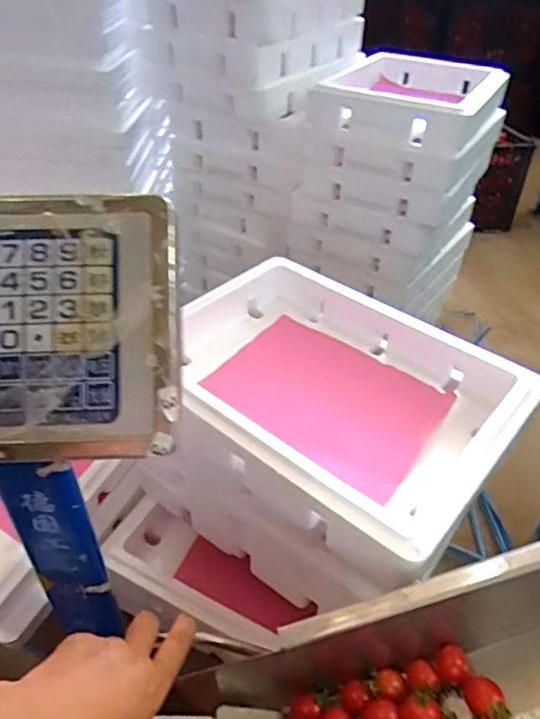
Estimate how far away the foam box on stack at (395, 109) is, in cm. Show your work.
Edges: (311, 88), (492, 114)
True size ≈ 32.1 cm
Size in the image = √((492 − 311)² + (114 − 88)²) = 183 px
Focal length ≈ 560 px
Distance from the camera = focal length × true size / size in the image = 560 × 32.1 / 183 = 98.2 cm
